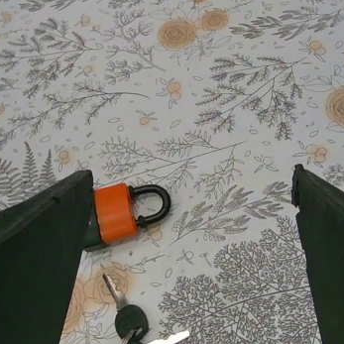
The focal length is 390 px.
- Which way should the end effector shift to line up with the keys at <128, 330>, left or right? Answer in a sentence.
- The side of the gripper that the keys at <128, 330> is on is the left.
